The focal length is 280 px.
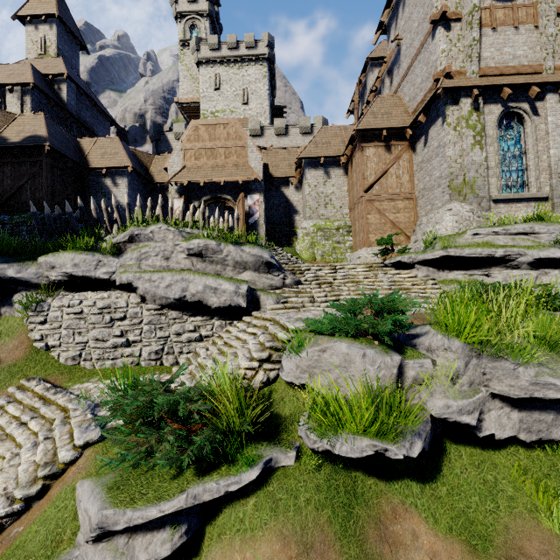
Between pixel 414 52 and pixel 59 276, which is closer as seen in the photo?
pixel 59 276

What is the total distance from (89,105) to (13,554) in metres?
31.9

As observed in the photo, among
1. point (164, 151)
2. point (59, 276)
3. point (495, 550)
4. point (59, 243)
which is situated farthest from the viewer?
point (164, 151)

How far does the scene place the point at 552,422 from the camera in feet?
15.4

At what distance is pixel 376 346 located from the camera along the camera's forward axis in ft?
15.2

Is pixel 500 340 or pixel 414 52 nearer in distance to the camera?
pixel 500 340

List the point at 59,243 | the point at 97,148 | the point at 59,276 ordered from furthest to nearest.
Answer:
the point at 97,148
the point at 59,243
the point at 59,276

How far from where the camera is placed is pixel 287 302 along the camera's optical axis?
1115cm

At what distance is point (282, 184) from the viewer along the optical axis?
71.9ft

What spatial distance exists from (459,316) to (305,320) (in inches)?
139

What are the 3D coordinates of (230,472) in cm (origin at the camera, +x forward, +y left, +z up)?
(402, 71, -276)

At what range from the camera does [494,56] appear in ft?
42.2

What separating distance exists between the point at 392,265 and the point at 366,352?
9449 mm

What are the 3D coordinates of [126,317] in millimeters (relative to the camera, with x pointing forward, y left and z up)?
(10203, 5596, -1355)

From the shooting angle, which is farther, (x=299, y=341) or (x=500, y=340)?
(x=299, y=341)

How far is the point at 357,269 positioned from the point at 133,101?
93039 millimetres

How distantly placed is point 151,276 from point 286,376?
6.87m

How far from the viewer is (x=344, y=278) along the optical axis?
1277cm

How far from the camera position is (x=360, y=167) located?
15.7 metres

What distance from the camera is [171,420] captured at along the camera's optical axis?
14.2ft

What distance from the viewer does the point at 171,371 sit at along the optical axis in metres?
9.88

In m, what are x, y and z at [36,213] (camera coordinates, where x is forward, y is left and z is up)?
(12.27, 10.68, 2.93)

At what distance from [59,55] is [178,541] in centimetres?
3803
